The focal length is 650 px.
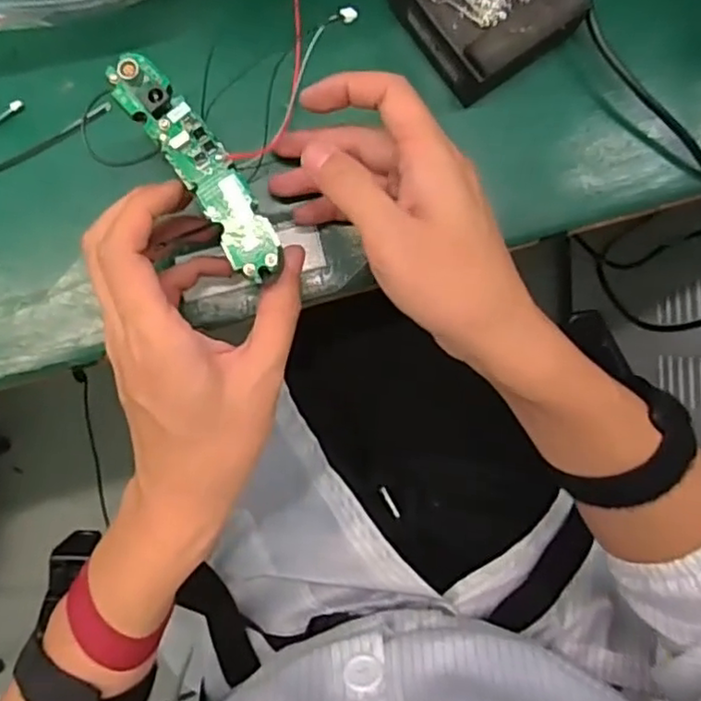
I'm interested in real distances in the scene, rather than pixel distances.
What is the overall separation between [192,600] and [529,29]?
467 mm

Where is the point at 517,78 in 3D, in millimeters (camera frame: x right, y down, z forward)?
(94, -160, 371)

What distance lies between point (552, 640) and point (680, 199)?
28.7 centimetres

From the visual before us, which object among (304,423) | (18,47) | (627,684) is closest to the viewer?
(18,47)

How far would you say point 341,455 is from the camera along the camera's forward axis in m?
0.489

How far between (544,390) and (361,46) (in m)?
0.223

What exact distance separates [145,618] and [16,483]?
956mm

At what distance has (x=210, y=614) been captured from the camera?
1.729 feet

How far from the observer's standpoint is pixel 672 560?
35.3 cm

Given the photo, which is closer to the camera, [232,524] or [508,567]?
[508,567]

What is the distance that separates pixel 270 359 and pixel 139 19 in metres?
0.228

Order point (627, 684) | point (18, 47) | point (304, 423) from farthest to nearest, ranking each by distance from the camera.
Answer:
point (304, 423), point (627, 684), point (18, 47)

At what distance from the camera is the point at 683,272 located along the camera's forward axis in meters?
0.829

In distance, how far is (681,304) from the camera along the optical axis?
2.658 ft

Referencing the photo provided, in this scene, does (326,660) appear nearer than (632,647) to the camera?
Yes

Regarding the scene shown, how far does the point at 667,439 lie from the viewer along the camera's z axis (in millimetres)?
327

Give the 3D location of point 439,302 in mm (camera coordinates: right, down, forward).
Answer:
(35, -22, 277)

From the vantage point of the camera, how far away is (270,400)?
29.9cm

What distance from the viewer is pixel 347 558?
47.1 cm

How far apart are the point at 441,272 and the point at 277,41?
7.88 inches

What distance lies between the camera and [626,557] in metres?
0.369

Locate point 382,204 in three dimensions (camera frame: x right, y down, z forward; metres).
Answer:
(0.012, -0.064, 0.273)
